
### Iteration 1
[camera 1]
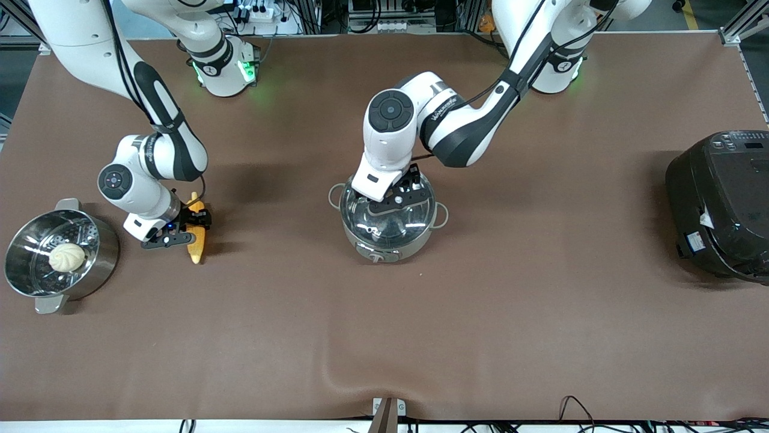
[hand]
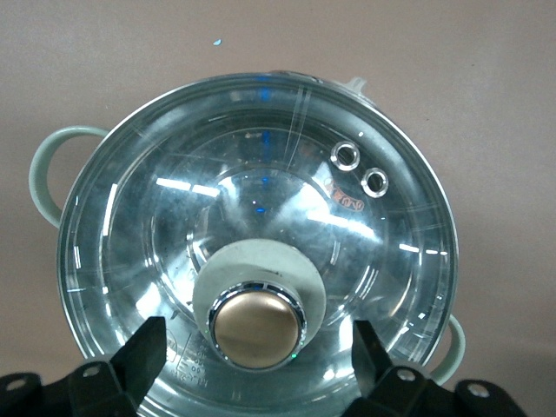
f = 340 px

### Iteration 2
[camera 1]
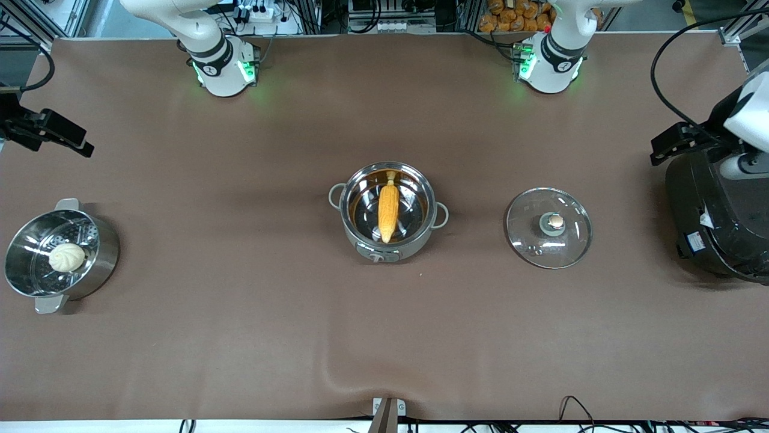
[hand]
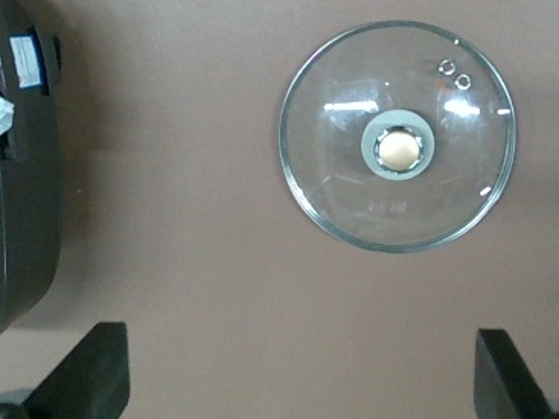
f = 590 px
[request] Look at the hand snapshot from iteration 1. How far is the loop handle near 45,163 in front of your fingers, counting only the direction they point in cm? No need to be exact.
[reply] Roughly 5 cm
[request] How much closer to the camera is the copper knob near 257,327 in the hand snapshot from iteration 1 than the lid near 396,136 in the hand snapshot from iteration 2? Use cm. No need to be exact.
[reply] 41 cm
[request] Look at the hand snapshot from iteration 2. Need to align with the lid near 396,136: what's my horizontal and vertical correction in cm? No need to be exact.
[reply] Right by 6 cm, then up by 3 cm
